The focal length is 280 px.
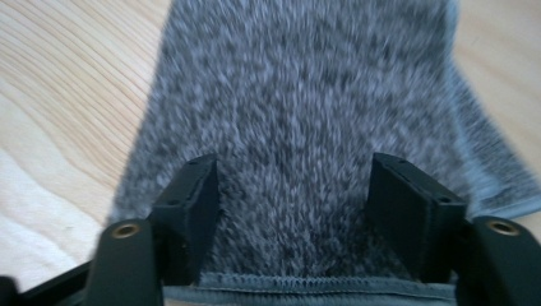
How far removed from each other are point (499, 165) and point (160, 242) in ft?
0.456

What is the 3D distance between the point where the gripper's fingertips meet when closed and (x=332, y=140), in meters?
0.021

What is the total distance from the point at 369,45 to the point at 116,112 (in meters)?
0.132

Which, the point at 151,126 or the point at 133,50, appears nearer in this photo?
the point at 151,126

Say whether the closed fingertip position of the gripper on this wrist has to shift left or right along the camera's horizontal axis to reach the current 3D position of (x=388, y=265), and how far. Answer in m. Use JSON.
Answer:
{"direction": "right", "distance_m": 0.032}

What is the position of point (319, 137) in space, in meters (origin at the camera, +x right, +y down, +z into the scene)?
(0.021, -0.007, 0.116)

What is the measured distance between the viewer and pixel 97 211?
0.109 m

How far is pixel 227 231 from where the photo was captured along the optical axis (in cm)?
9.5

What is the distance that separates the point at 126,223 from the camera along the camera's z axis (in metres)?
0.064

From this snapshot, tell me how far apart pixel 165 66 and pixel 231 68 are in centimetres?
3.2

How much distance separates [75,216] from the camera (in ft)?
0.353

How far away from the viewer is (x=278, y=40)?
14.2 cm

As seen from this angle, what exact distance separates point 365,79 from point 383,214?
2.95 inches

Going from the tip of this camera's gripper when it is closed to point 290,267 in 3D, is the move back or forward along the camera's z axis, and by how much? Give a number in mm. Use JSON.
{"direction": "back", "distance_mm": 20}

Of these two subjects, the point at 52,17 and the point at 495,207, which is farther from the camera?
the point at 52,17

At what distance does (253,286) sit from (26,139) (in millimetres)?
115

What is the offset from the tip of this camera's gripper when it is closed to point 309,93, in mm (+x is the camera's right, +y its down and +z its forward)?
(9, -34, 15)

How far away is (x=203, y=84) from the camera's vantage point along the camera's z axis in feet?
0.413

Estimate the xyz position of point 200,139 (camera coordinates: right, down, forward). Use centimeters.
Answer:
(-2.8, -0.5, 11.1)

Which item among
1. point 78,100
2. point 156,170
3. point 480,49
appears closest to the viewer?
point 156,170

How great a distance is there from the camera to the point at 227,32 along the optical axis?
143 mm

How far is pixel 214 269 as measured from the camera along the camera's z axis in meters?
0.090

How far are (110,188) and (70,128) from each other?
0.125 feet

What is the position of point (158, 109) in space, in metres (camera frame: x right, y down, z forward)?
(-0.047, -0.019, 0.117)

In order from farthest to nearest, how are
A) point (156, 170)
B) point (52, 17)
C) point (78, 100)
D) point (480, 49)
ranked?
point (480, 49) → point (52, 17) → point (78, 100) → point (156, 170)

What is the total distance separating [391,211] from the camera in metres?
0.083
